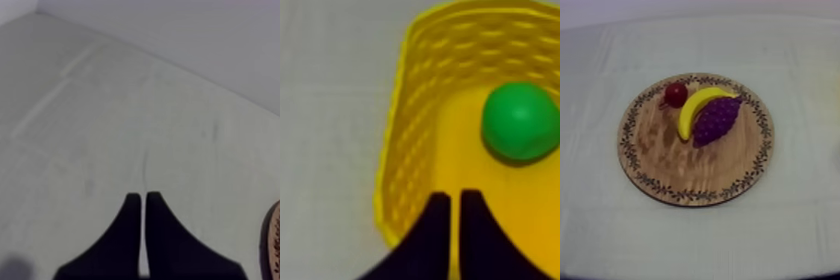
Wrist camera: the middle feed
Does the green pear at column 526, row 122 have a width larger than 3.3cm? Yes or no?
yes
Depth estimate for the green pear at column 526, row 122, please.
about 329mm
